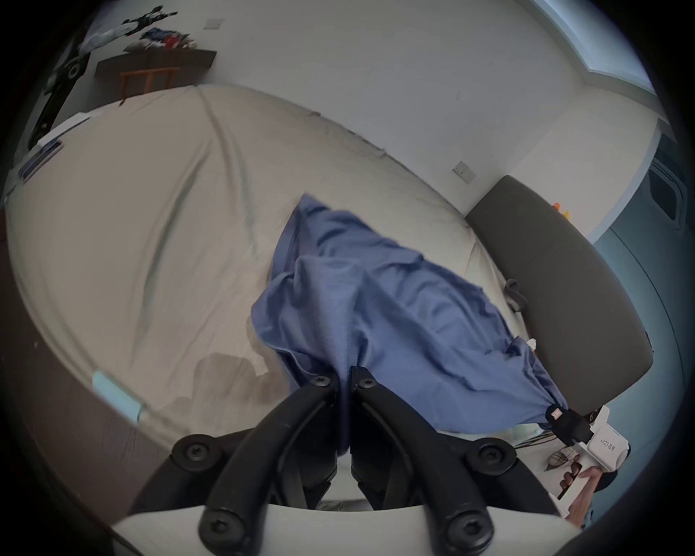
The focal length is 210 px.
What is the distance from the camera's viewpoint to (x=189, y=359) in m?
0.13

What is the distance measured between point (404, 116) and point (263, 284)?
137.9 cm

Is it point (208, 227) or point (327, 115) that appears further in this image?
point (327, 115)

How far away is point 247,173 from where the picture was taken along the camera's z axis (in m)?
0.30

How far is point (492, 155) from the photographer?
3.423ft

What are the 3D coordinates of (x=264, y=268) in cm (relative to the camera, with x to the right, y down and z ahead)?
(-9.2, -1.1, 21.7)

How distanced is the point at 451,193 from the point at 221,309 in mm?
1594

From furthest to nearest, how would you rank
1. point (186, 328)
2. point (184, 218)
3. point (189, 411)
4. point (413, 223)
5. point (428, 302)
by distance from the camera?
1. point (413, 223)
2. point (428, 302)
3. point (184, 218)
4. point (186, 328)
5. point (189, 411)

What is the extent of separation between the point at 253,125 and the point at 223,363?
64.0 cm

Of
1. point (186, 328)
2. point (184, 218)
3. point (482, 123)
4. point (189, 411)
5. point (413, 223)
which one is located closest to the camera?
point (189, 411)

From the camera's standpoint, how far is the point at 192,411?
10.7cm

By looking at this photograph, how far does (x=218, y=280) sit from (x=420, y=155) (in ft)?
4.70

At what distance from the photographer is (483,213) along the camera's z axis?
1214mm

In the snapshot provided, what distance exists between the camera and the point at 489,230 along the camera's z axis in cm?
111.1

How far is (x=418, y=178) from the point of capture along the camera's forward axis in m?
1.24

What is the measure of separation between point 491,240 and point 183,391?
1.44 metres

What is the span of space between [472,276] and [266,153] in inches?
26.85

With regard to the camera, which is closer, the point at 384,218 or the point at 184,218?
the point at 184,218

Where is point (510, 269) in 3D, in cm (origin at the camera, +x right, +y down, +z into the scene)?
(85.8, -5.0, 86.5)

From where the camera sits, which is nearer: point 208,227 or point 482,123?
point 208,227

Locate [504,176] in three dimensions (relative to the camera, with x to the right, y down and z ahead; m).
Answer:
(1.147, -0.751, 1.106)

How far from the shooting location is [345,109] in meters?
1.01

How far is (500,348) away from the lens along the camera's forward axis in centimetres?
36.7
